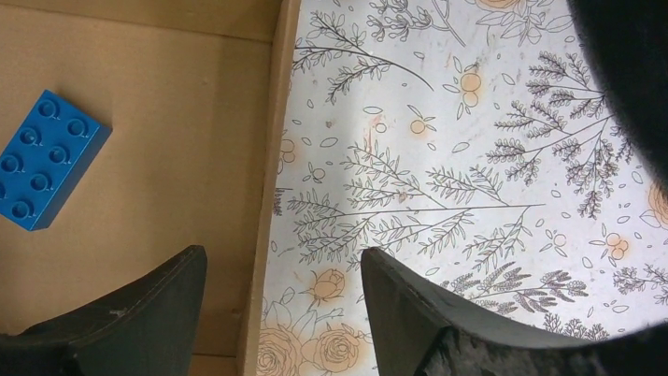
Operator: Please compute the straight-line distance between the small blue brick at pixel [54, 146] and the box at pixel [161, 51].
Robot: 7.5cm
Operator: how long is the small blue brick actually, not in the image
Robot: 6.1cm
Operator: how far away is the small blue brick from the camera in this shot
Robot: 19.5cm
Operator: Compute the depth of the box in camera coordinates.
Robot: 22.0cm
